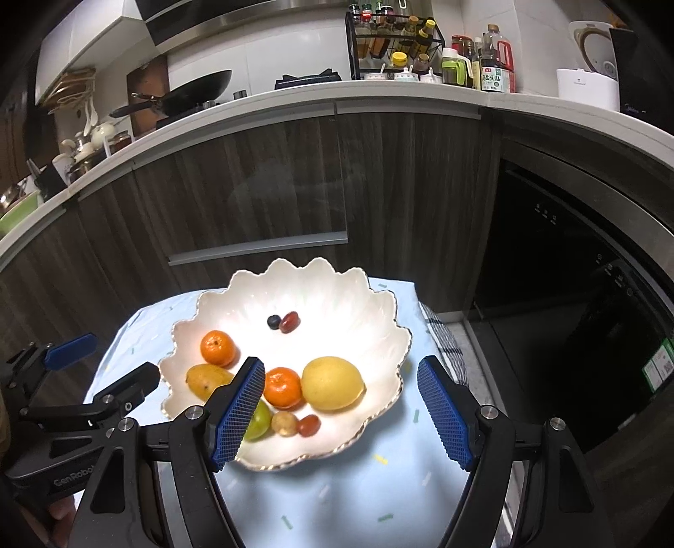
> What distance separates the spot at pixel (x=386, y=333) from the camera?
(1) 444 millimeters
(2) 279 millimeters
2
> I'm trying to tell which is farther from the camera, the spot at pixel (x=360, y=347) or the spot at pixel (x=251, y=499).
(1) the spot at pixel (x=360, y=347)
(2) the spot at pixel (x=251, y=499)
1
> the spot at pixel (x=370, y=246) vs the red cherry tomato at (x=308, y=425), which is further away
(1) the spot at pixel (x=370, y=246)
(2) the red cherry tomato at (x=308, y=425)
1
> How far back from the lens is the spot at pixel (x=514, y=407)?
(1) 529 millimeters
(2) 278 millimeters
1
